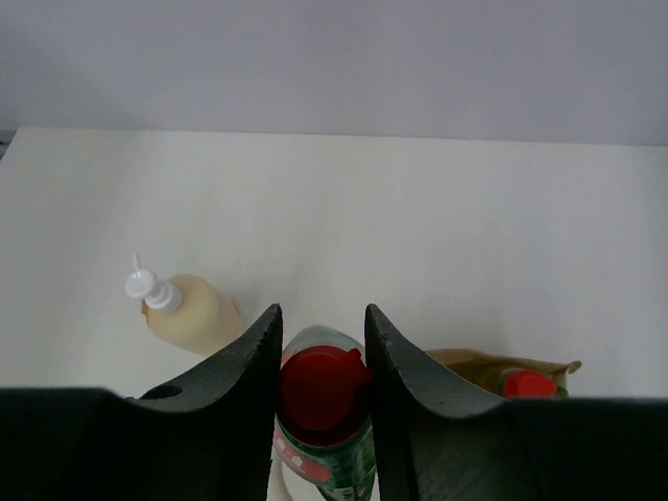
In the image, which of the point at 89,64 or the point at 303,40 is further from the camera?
the point at 89,64

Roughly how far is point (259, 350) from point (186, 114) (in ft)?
2.09

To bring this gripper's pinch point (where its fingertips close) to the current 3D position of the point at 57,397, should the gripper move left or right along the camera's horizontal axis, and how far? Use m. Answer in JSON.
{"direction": "left", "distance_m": 0.020}

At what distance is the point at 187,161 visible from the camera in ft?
2.17

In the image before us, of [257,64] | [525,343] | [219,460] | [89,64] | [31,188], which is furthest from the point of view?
[31,188]

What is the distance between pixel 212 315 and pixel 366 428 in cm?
34.3

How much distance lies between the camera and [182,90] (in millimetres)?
595

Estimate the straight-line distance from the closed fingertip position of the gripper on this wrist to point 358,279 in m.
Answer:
0.40

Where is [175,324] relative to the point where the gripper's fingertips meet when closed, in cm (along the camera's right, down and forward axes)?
(-15.8, 5.2, 26.8)

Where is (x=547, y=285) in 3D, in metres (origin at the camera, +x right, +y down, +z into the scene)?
(0.266, 0.039, 0.506)

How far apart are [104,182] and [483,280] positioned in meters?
0.60

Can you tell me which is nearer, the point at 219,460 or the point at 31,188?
the point at 219,460

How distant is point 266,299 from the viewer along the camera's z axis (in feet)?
1.79

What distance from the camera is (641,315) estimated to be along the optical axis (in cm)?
47.8

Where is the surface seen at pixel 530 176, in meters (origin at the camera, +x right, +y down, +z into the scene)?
(0.276, -0.108, 0.569)

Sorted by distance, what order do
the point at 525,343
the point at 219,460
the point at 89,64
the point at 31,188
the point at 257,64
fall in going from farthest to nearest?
the point at 31,188 → the point at 89,64 → the point at 257,64 → the point at 525,343 → the point at 219,460

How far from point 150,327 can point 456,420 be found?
1.446 feet

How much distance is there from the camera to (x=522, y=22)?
0.42 metres

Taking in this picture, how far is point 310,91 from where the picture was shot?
1.838ft

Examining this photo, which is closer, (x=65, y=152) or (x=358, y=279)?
(x=358, y=279)

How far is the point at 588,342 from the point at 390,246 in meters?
0.26

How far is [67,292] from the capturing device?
1.938ft

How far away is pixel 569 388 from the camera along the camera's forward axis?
0.46 m

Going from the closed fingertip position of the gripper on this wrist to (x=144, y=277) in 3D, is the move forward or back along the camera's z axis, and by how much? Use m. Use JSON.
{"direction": "forward", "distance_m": 0.221}

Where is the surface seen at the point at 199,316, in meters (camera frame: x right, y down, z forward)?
(-0.139, 0.065, 0.424)

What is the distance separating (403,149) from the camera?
615 mm

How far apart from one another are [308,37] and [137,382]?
0.48m
